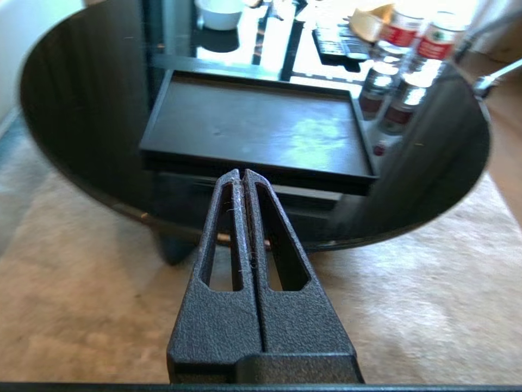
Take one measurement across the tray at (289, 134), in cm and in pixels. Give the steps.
True span ≈ 35.7 cm
Opposite edges: (149, 118), (365, 143)
Span in pixels = √((365 - 149)² + (143 - 118)²) = 217 px
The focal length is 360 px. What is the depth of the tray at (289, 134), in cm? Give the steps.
Distance = focal length × true span / span in pixels = 360 × 35.7 / 217 = 59.2 cm
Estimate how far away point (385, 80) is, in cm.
74.8
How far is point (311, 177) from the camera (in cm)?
52.1
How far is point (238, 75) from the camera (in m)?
0.720
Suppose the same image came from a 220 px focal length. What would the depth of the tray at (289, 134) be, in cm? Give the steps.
Distance = focal length × true span / span in pixels = 220 × 35.7 / 217 = 36.2 cm
